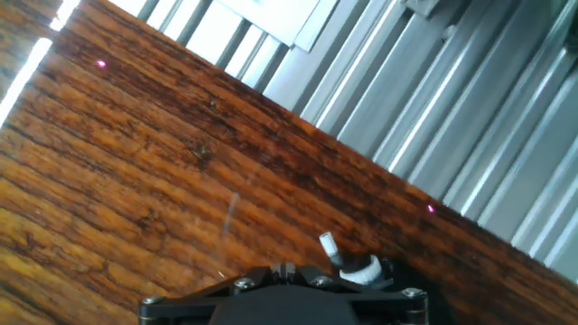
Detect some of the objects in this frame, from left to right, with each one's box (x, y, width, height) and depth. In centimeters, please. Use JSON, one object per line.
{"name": "corrugated metal panel", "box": [114, 0, 464, 280], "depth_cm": 36.8}
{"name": "white cylindrical object", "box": [320, 232, 19, 24], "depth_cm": 34.4}

